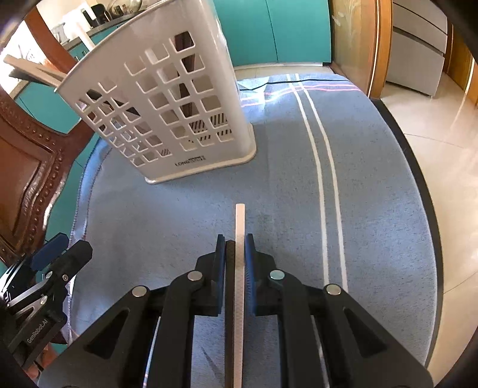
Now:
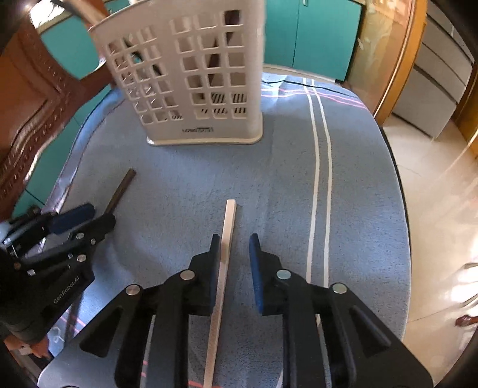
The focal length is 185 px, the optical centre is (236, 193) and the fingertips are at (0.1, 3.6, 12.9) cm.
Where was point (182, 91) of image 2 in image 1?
[161, 128]
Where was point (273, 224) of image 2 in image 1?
[284, 245]
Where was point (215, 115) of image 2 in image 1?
[202, 143]
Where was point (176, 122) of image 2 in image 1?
[167, 158]
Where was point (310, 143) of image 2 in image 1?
[307, 146]
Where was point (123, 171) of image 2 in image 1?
[129, 213]
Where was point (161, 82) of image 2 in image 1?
[138, 125]
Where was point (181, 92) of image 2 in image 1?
[160, 129]
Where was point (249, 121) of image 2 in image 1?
[237, 140]
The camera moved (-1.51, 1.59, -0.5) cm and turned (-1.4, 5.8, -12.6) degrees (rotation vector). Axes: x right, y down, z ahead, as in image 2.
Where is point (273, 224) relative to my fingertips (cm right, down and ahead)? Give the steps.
Match in image 1: (284, 245)
Lens distortion: too large to triangulate
Depth by eye ≈ 13.4 cm
Right of the camera = (x − centre x) × depth ÷ focal length = (273 − 236) × 13.4 ÷ 185 = 2.7 cm
Down from the camera = (y − centre y) × depth ÷ focal length = (224 − 193) × 13.4 ÷ 185 = 2.2 cm
Offset = (right, down, depth) − fingertips = (2.7, 2.2, 13.4) − (0.1, 3.6, 12.9) = (2.6, -1.4, 0.5) cm
Between the fingers? maybe
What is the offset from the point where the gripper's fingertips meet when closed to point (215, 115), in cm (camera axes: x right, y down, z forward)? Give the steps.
Match in image 1: (202, 143)
Lens distortion: small
Corrected for the turn = (202, 143) rotated by (1.4, -5.8, 12.6) degrees = (195, 129)
Shift in x = 195 − 215 = -20 px
Pixels from centre = 195 − 236 = -41 px
Depth = (focal length × move right − pixels from centre × move ahead) ÷ shift = (185 × (-1.51) − (-41) × (-0.5)) ÷ (-20) = (-279.35 − 20.5) ÷ (-20) = -299.85 ÷ (-20) = 15.0 cm
Right of the camera ≈ -1.8 cm
Down from the camera ≈ -6.8 cm
Offset = (right, down, depth) − fingertips = (-1.8, -6.8, 15.0) − (0.1, 3.6, 12.9) = (-1.9, -10.4, 2.1) cm
Between the fingers? no
